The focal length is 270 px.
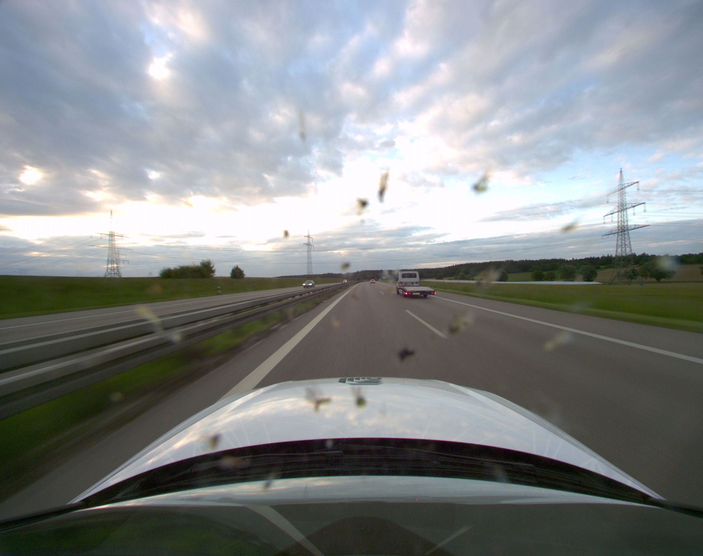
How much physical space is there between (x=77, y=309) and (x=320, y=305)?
54.6ft

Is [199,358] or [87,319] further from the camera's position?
[87,319]

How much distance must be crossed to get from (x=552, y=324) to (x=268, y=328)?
8.99 m

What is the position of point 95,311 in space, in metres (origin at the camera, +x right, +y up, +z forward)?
(-16.58, -2.13, 17.60)

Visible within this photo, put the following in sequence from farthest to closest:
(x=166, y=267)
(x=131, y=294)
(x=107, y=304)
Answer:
(x=166, y=267)
(x=131, y=294)
(x=107, y=304)

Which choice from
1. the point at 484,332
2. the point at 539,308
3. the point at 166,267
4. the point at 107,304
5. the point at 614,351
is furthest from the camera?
the point at 166,267

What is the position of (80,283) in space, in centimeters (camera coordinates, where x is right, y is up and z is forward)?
(-2494, -49, 2500)

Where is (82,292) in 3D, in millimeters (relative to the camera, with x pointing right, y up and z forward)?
(-23640, -1215, 23823)

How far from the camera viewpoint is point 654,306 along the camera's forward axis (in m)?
10.6

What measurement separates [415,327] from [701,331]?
7554 millimetres

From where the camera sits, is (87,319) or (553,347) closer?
(553,347)

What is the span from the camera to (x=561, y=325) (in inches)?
321

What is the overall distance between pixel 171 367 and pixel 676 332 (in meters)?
12.0

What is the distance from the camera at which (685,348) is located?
5.39 meters

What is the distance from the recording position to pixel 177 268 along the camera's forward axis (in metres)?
46.0

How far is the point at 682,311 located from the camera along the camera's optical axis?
9063 mm

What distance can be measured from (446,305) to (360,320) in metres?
6.81

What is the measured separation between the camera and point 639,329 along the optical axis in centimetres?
731

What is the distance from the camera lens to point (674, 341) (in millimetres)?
5995

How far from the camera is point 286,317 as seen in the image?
1088 centimetres

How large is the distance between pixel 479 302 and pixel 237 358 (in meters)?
14.8

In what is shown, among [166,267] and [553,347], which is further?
[166,267]

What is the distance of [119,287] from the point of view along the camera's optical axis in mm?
28155
